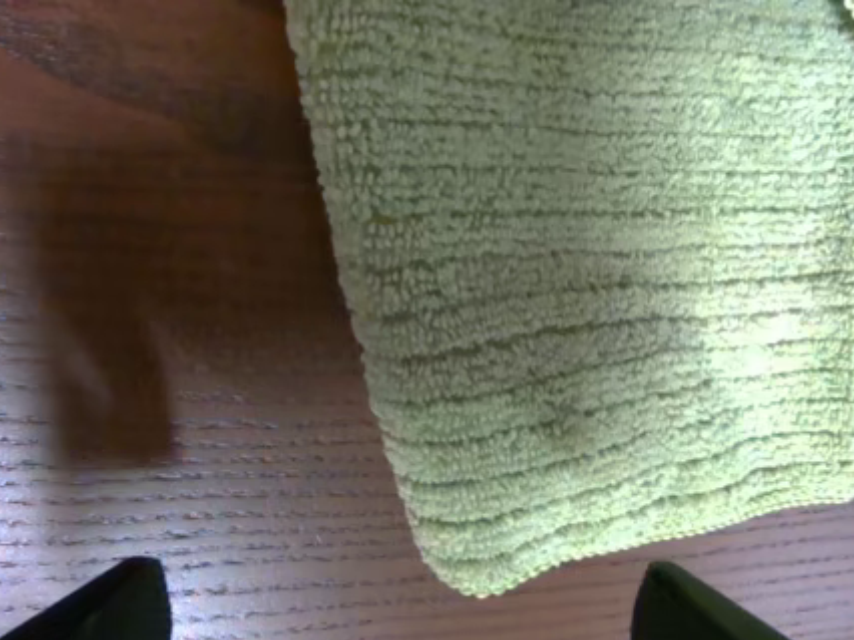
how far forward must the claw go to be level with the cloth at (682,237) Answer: ~6 cm
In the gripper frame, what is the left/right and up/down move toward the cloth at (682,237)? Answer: 6 cm right, 4 cm up
